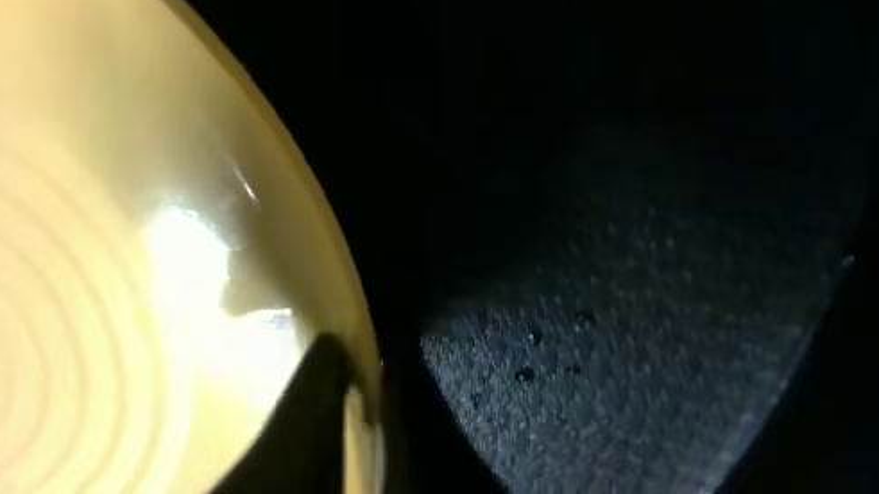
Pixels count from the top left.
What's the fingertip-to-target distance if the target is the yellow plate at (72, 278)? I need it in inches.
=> Roughly 2.0 in.
